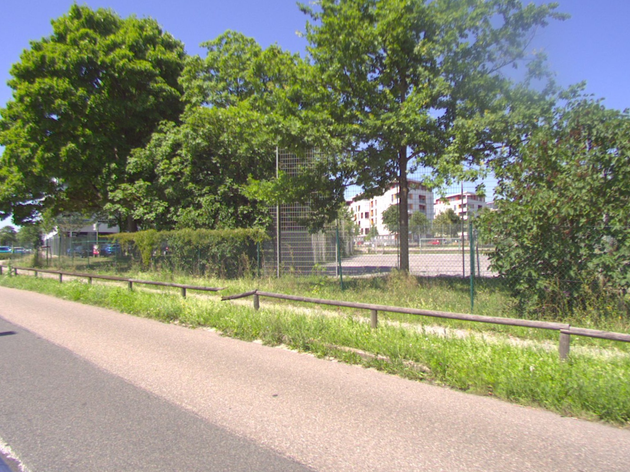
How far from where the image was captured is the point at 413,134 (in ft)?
37.7

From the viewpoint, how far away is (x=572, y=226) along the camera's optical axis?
7.03 metres

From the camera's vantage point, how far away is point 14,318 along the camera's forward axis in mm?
8520

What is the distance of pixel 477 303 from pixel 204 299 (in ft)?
22.2

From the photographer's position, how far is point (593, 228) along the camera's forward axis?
7.19 m

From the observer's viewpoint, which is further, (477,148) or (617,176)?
(477,148)

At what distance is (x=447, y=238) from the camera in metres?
17.1

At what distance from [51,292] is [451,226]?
545 inches

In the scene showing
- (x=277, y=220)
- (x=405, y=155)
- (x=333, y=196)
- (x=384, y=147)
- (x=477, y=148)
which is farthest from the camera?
(x=277, y=220)

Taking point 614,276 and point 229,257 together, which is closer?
point 614,276

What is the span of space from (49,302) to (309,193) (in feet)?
25.1

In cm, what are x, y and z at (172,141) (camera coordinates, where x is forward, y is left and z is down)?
(2037, 662, -428)

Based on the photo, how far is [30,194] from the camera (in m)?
25.1

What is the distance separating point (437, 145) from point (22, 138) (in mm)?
21766

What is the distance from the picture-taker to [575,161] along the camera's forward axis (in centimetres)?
764

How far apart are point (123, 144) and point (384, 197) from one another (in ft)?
45.7

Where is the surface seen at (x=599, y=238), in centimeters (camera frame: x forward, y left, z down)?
(807, -534, 5)

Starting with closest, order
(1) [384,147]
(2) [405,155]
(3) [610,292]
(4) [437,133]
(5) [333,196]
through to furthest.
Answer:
(3) [610,292], (4) [437,133], (2) [405,155], (5) [333,196], (1) [384,147]

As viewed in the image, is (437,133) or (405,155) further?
(405,155)

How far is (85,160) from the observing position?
21250 mm

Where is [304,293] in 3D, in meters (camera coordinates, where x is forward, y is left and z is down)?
(10.69, 0.25, 1.35)

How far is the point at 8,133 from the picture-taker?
25.8 meters

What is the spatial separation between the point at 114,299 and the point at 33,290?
19.5 feet
